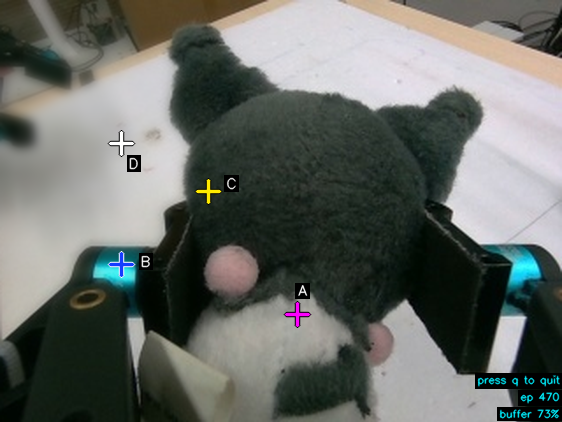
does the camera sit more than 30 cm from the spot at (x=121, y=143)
yes

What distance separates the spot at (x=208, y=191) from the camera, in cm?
8.3

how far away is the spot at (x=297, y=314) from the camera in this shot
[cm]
6.9

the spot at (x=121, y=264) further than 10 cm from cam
no

